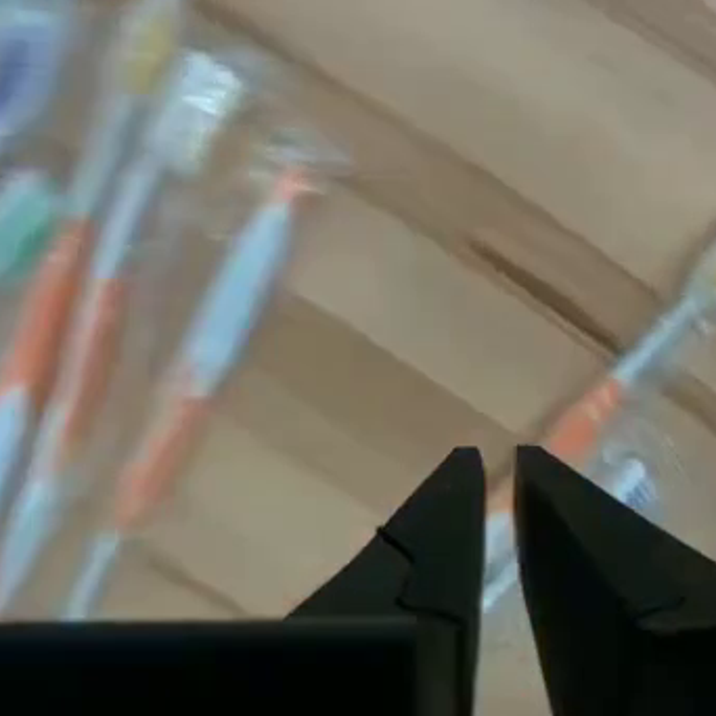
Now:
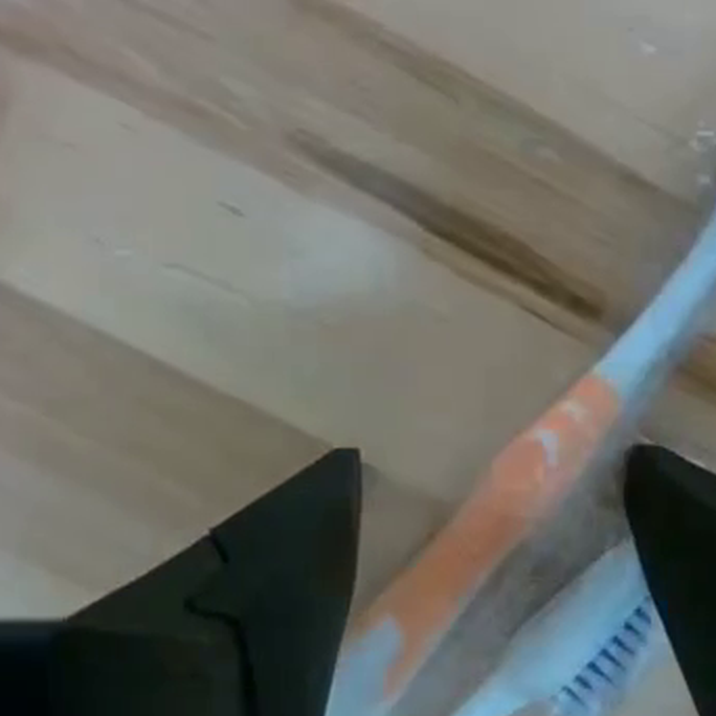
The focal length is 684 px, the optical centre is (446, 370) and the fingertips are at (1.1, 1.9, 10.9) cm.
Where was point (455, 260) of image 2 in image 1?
[544, 312]
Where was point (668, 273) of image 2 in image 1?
[650, 332]
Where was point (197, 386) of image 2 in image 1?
[400, 361]
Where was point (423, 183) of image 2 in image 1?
[538, 274]
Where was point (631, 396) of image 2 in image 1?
[628, 389]
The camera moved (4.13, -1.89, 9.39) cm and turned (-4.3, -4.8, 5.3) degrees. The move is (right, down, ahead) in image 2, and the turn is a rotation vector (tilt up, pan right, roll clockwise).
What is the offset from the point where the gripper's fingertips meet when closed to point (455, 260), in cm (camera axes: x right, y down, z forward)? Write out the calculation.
In image 1: (544, 312)
Lens distortion: small
With the camera's turn undone = (544, 312) rotated by (4.3, 4.8, -5.3) degrees = (596, 247)
Shift in x = 596 − 455 = 141 px
Pixels from centre = 596 − 446 = 150 px
Depth = (focal length × move right − pixels from centre × move ahead) / shift = (684 × 4.13 − 150 × 9.39) / 141 = (2824.92 − 1408.5) / 141 = 1416.42 / 141 = 10.0 cm
Right of the camera = (x − centre x) × depth / focal length = (455 − 446) × 10.0 / 684 = 0.1 cm
Down from the camera = (y − centre y) × depth / focal length = (260 − 370) × 10.0 / 684 = -1.6 cm
From the fingertips = (right, down, depth) − fingertips = (0.1, -1.6, 10.0) − (1.1, 1.9, 10.9) = (-1.0, -3.5, -0.9) cm
Is that point where the fingertips would close? no
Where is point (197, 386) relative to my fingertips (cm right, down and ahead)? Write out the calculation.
In image 1: (400, 361)
Lens distortion: small
With the camera's turn undone = (400, 361) rotated by (4.3, 4.8, -5.3) degrees = (454, 311)
Shift in x = 454 − 197 = 257 px
Pixels from centre = 454 − 446 = 8 px
Depth = (focal length × move right − pixels from centre × move ahead) / shift = (684 × 4.13 − 8 × 9.39) / 257 = (2824.92 − 75.12) / 257 = 2749.8 / 257 = 10.7 cm
Right of the camera = (x − centre x) × depth / focal length = (197 − 446) × 10.7 / 684 = -3.9 cm
Down from the camera = (y − centre y) × depth / focal length = (386 − 370) × 10.7 / 684 = 0.3 cm
From the fingertips = (right, down, depth) − fingertips = (-3.9, 0.3, 10.7) − (1.1, 1.9, 10.9) = (-5.0, -1.6, -0.2) cm
Is that point where the fingertips would close? maybe
